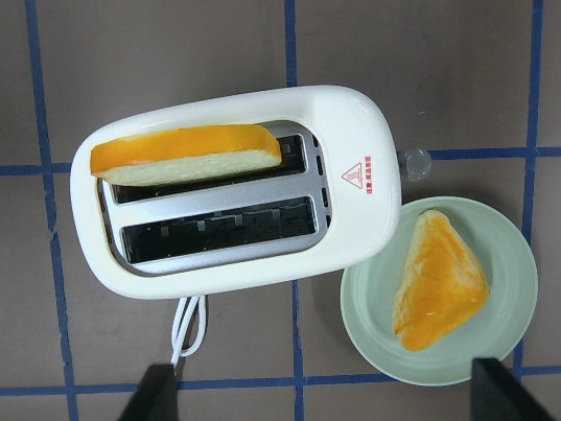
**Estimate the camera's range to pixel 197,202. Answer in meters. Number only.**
0.325

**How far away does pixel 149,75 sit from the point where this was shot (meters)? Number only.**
0.464

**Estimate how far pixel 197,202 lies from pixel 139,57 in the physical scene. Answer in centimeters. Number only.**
21.0

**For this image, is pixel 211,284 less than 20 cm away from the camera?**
No

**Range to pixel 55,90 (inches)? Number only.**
18.3

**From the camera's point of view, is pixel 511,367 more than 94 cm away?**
No

